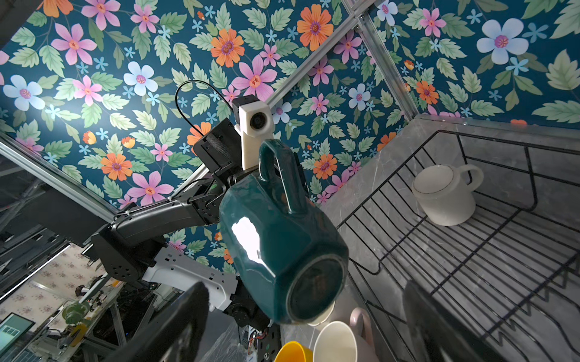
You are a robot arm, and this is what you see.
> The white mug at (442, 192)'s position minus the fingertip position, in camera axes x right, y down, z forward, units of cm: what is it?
(24.6, -2.4, 25.7)
